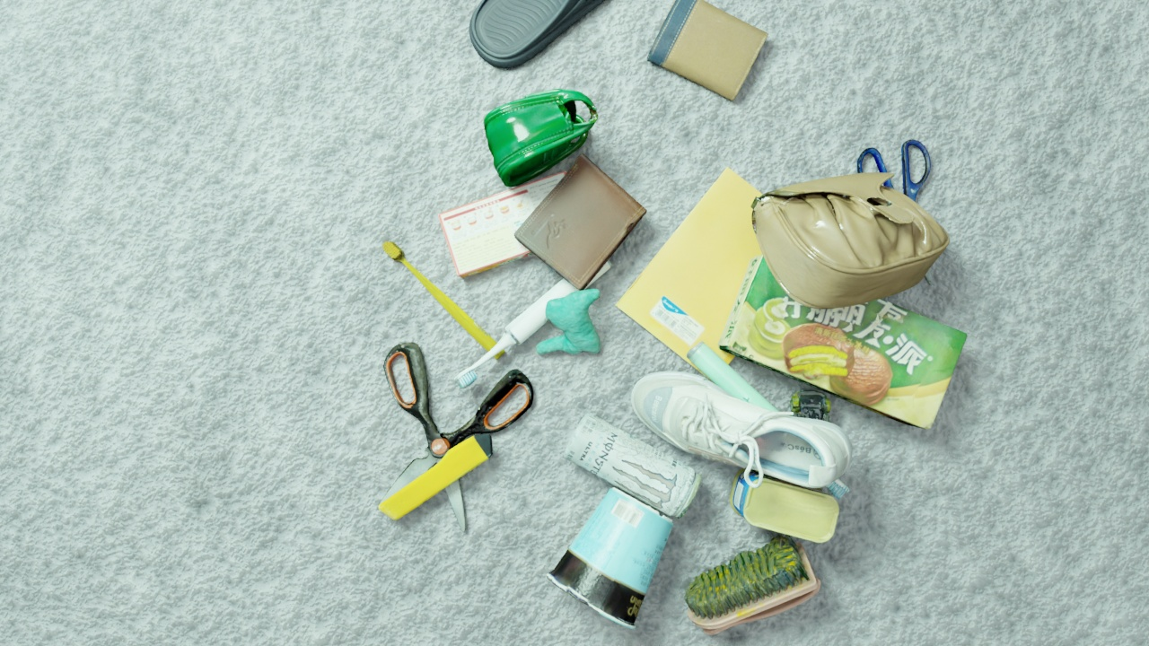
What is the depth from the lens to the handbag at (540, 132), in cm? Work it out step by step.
Edge pixels: (490, 152), (596, 110)
Real span parallel to the image plane ≈ 12.5 cm
Span in pixels = √((596 - 490)² + (152 - 110)²) = 114 px
Focal length ≈ 820 px
Distance = focal length · real span / span in pixels = 820 · 12.5 / 114 = 89.9 cm
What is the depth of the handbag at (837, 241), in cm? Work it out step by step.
Edge pixels: (757, 239), (949, 241)
Real span parallel to the image plane ≈ 19.9 cm
Span in pixels = √((949 - 757)² + (241 - 239)²) = 192 px
Distance = focal length · real span / span in pixels = 820 · 19.9 / 192 = 85.0 cm
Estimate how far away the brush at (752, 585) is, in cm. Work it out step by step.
Edge pixels: (688, 616), (810, 561)
Real span parallel to the image plane ≈ 14.5 cm
Span in pixels = √((810 - 688)² + (616 - 561)²) = 134 px
Distance = focal length · real span / span in pixels = 820 · 14.5 / 134 = 88.7 cm
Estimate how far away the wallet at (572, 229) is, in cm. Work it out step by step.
Edge pixels: (616, 182), (547, 264)
Real span parallel to the image plane ≈ 11.9 cm
Span in pixels = √((616 - 547)² + (264 - 182)²) = 107 px
Distance = focal length · real span / span in pixels = 820 · 11.9 / 107 = 91.2 cm
